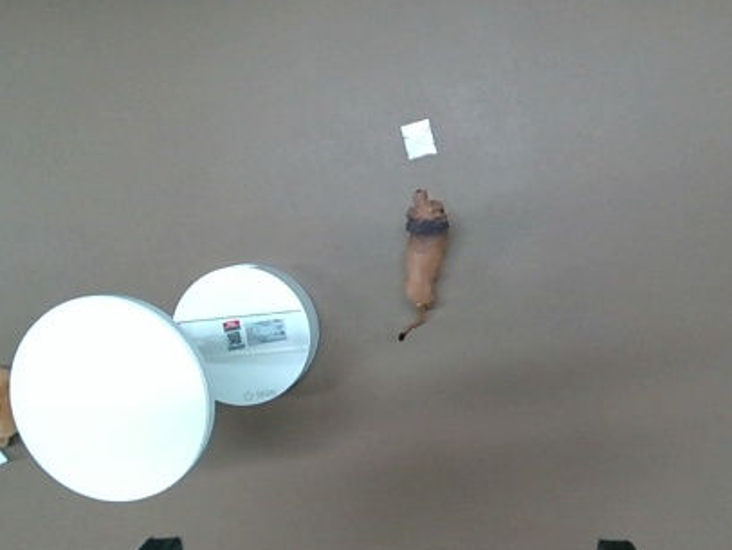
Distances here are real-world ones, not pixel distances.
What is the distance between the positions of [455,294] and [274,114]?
0.717 ft

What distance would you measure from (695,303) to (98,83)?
54.8 cm

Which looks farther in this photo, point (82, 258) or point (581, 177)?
point (82, 258)

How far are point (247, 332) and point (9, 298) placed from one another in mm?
226

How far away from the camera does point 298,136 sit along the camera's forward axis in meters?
0.611

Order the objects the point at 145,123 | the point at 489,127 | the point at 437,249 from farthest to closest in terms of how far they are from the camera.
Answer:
the point at 145,123, the point at 489,127, the point at 437,249

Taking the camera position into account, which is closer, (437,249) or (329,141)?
(437,249)

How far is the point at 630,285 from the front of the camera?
0.581 metres

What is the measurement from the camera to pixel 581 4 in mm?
571

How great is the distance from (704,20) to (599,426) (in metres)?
0.355

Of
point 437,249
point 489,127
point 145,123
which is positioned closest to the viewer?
point 437,249

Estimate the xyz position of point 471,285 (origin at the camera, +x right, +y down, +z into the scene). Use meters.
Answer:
(0.092, 0.010, 0.600)

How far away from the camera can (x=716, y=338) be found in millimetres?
574

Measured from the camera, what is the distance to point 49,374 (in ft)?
1.322

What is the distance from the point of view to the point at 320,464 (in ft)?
2.059

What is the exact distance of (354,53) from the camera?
1.966ft

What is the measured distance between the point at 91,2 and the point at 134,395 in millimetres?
392

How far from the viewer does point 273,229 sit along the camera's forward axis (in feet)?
2.032

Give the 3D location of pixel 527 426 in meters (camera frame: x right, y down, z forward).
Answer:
(0.142, 0.133, 0.601)

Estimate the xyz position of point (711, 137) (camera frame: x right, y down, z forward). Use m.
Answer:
(0.291, -0.116, 0.564)

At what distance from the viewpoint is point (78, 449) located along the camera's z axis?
0.404 m

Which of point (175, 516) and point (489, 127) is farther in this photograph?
point (175, 516)

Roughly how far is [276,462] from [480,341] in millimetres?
212
